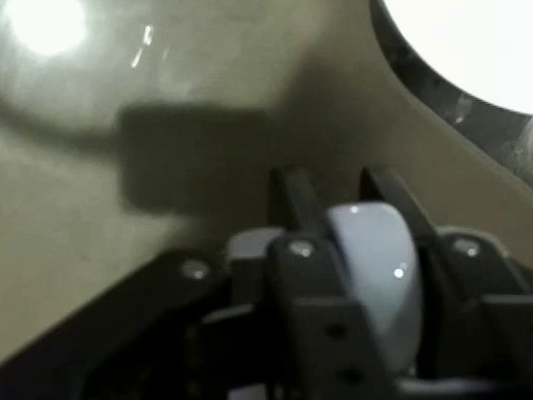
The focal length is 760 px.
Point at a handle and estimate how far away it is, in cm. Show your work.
Location: (381, 265)
Endpoints: (360, 202), (415, 362)
Size in pixels = sqrt((415 - 360)^2 + (362 - 202)^2) = 169 px
True size ≈ 3.0 cm
Depth = focal length * true size / size in pixels = 760 * 3.0 / 169 = 13.5 cm
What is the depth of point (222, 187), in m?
0.193
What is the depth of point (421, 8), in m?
0.300
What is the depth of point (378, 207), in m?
0.144
